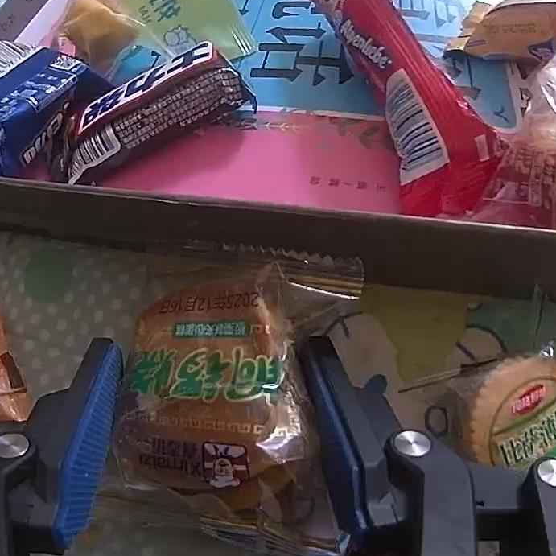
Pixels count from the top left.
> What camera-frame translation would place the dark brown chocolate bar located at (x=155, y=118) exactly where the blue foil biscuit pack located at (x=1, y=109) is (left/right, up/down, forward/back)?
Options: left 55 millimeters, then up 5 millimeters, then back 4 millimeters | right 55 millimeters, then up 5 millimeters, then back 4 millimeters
left 55 millimeters, then up 5 millimeters, then back 4 millimeters
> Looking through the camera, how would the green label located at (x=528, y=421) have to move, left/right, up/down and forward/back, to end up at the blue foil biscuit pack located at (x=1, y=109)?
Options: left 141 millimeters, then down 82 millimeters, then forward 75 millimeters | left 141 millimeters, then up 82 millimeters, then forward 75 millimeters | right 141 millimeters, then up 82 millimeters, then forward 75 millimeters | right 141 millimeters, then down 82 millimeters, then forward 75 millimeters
left 141 millimeters, then up 82 millimeters, then forward 75 millimeters
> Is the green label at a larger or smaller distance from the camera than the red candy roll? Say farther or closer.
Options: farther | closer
closer
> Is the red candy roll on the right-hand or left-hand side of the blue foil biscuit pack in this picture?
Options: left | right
right
